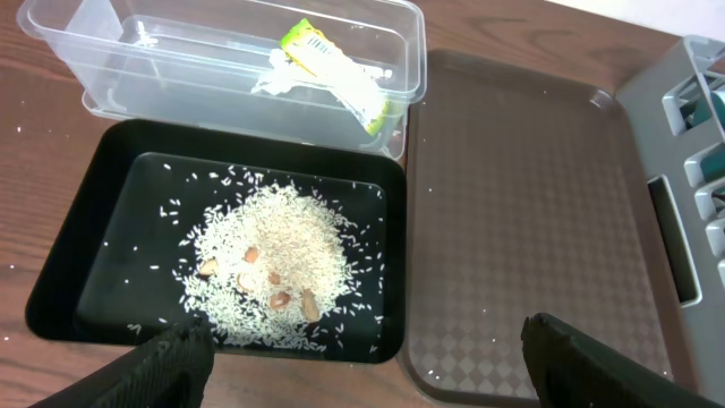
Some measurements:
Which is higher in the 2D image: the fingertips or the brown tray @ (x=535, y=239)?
The brown tray @ (x=535, y=239).
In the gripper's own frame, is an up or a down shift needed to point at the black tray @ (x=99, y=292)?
Down.
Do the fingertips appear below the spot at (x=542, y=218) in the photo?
Yes.
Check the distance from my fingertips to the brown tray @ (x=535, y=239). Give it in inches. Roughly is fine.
About 14 in.
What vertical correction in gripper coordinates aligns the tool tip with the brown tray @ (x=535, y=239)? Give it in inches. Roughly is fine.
5 in down.
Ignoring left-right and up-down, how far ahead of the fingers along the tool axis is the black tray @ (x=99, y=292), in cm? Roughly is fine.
About 16 cm.
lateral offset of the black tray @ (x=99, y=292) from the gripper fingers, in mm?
216 mm to the left.
